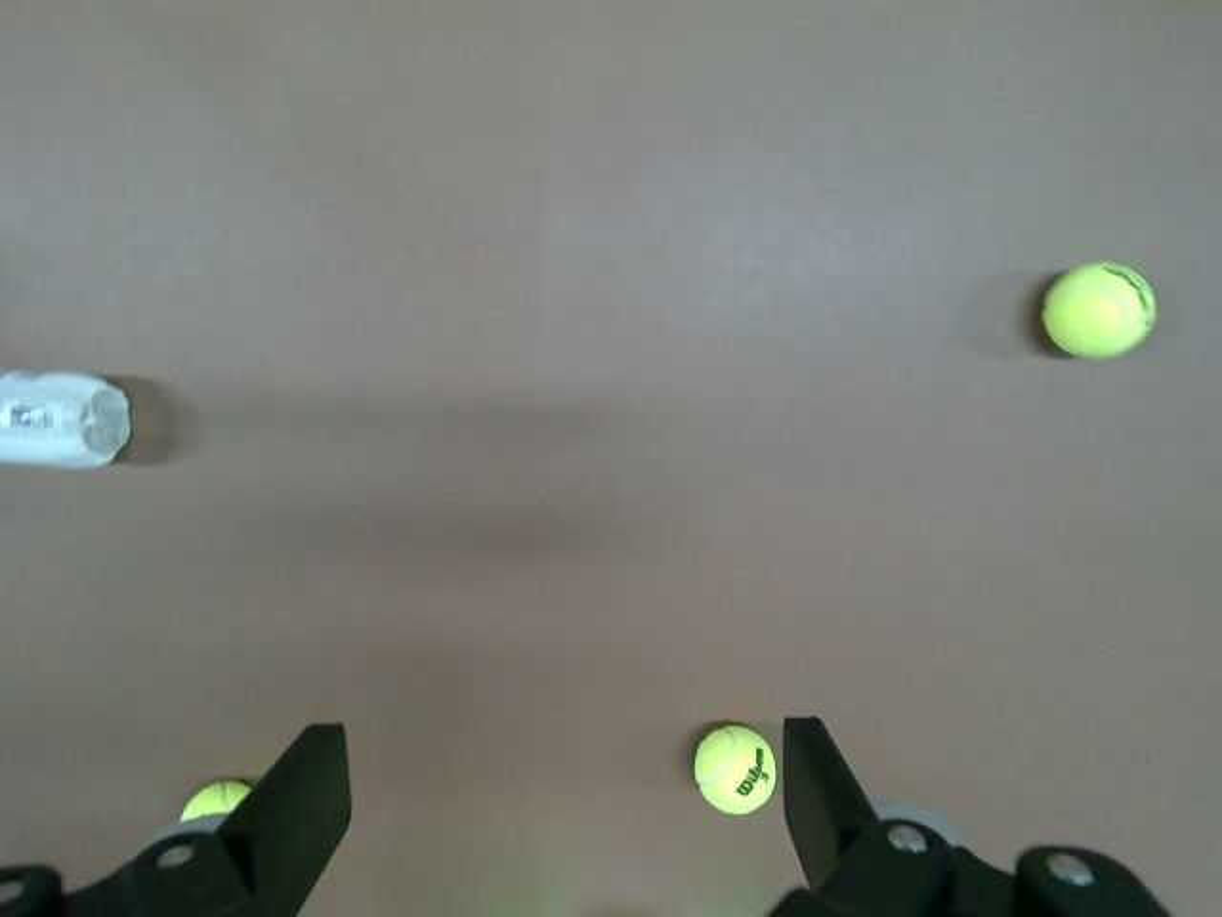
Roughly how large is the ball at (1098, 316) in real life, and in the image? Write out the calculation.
Actual size ≈ 6.6 cm
Endpoints: (1098, 264), (1098, 358)
Size in pixels = 358 - 264 = 94 px
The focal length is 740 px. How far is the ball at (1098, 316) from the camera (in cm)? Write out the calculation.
Depth = focal length · actual size / size in pixels = 740 · 6.6 / 94 = 52.0 cm
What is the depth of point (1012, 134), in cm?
53.6
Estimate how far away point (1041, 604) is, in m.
0.610
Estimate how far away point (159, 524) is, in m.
0.638
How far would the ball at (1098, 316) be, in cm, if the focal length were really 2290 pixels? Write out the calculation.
Depth = focal length · actual size / size in pixels = 2290 · 6.6 / 94 = 160.8 cm
